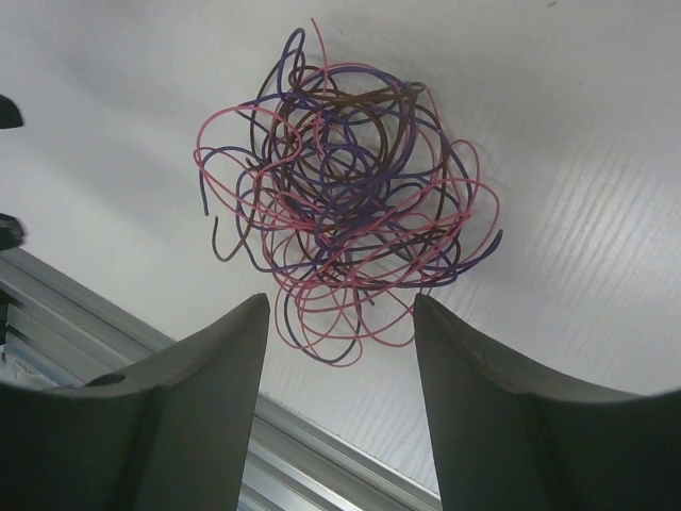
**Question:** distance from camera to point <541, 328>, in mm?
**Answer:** 221

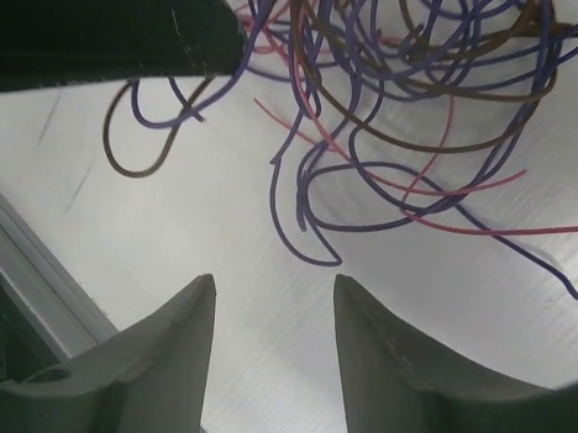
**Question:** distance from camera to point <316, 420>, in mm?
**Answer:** 207

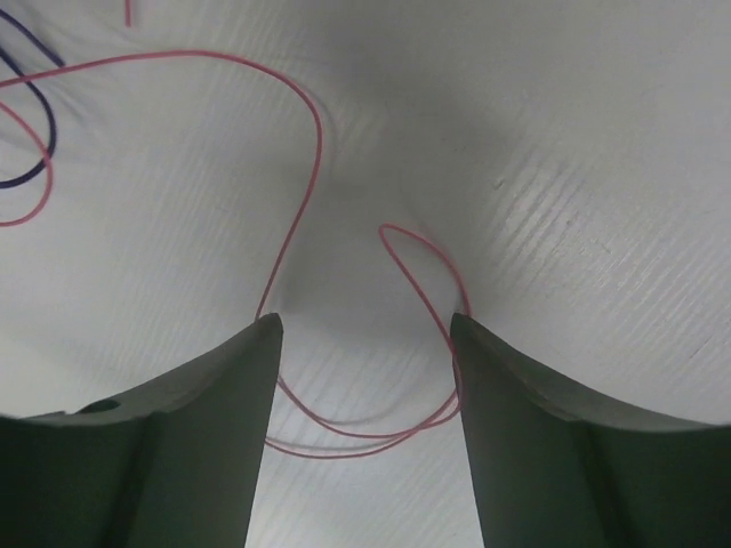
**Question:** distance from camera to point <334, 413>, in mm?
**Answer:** 171

